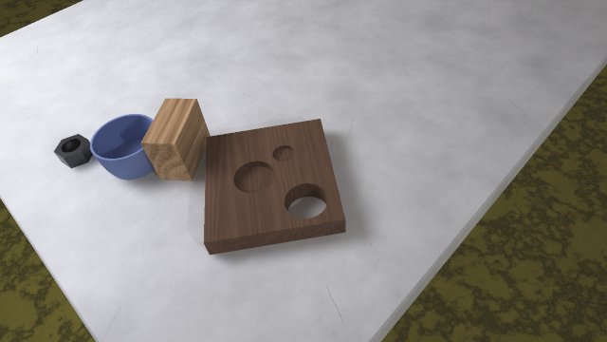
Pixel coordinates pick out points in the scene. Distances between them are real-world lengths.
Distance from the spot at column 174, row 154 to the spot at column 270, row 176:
9.4 cm
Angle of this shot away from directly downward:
41°
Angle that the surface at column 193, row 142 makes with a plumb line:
0°
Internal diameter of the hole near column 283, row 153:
2.2 cm
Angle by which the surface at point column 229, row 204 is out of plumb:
90°
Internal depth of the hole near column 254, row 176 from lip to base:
0.8 cm
